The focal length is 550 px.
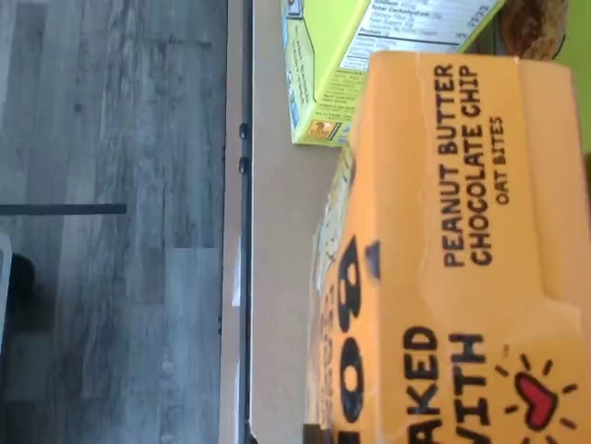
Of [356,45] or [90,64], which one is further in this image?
[90,64]

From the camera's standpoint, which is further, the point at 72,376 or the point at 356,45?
the point at 72,376

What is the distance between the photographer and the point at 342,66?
0.215 meters

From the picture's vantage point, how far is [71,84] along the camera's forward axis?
104.7cm

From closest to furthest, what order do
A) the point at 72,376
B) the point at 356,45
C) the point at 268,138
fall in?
1. the point at 356,45
2. the point at 268,138
3. the point at 72,376

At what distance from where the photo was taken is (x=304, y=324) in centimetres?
25.6

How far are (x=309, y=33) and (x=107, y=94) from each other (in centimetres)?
90.8

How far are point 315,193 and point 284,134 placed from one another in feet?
0.115

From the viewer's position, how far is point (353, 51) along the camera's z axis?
206mm

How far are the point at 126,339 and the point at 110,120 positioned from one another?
0.403 m

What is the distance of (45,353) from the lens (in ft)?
2.956

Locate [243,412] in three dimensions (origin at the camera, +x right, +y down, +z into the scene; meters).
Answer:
(-0.029, 0.086, 0.267)

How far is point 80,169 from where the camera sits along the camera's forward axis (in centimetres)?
100.1

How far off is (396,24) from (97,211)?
88.3cm

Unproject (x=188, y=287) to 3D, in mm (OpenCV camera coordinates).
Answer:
(-198, 95, 963)

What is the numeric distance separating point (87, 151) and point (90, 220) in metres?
0.133

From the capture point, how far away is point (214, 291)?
967 mm

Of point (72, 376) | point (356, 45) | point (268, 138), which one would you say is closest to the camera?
point (356, 45)

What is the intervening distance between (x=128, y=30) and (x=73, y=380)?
2.170 ft

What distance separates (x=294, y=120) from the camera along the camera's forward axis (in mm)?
272

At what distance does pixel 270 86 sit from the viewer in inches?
11.42

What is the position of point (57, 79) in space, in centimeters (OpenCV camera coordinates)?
(-45.9, -28.5, 104.7)
